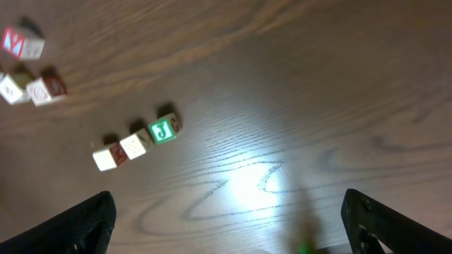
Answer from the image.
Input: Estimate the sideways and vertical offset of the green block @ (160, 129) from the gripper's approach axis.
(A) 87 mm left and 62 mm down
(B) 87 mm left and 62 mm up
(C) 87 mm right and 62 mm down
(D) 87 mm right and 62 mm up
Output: (A)
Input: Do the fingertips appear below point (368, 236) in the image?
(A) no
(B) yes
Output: (A)
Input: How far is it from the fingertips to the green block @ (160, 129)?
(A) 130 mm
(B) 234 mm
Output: (B)
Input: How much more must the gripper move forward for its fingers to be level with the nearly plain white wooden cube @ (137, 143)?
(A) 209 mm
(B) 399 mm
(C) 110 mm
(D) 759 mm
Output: (A)
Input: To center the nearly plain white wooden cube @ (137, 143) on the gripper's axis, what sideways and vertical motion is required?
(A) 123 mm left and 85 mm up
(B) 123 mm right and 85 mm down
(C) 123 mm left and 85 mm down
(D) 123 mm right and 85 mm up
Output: (C)
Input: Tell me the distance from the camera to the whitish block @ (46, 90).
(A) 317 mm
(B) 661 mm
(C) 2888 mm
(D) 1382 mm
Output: (A)
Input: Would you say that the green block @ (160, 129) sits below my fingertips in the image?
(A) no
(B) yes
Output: (A)
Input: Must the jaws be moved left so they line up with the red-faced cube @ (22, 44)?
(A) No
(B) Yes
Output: (B)
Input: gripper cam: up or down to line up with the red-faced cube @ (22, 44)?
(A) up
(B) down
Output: (A)
